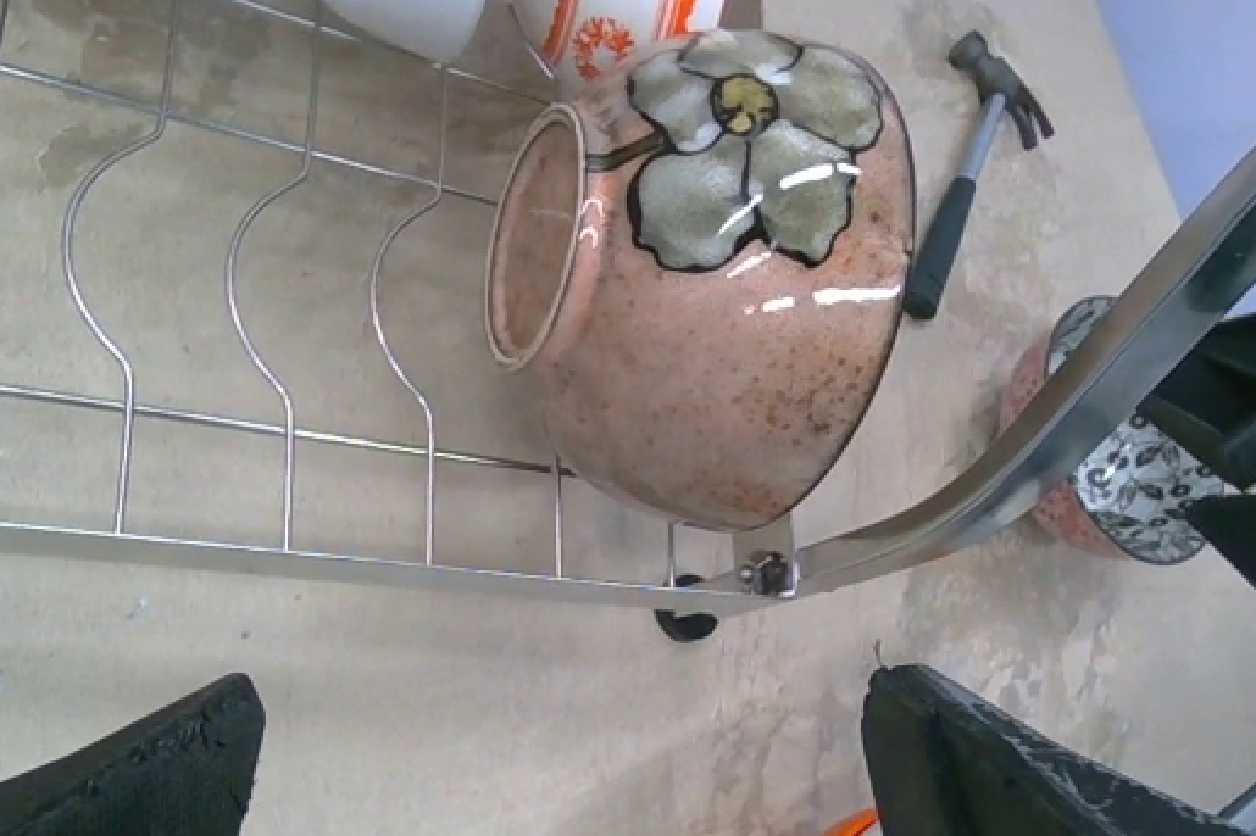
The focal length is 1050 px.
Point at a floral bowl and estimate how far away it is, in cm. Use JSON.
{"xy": [701, 242], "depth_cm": 21.8}
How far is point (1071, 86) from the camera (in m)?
0.575
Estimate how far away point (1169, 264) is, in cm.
21.0
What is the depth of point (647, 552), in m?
0.371
